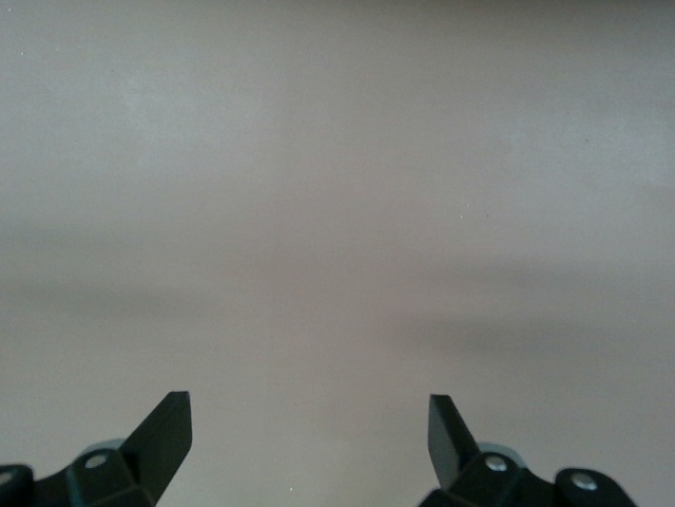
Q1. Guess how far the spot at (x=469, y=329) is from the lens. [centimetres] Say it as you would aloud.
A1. fifty-six centimetres

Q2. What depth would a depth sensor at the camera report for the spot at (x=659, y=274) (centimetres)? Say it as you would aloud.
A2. fifty-four centimetres

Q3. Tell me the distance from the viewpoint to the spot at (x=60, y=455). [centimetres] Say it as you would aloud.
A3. sixty-one centimetres

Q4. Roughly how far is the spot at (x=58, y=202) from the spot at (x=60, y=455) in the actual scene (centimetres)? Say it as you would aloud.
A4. thirty-eight centimetres

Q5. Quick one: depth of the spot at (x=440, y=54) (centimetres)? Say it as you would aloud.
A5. forty-nine centimetres

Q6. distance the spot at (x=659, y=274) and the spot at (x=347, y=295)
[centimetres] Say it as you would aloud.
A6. forty-two centimetres

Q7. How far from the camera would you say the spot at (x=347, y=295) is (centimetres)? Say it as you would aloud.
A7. fifty-five centimetres

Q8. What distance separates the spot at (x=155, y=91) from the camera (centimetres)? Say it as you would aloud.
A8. fifty-one centimetres

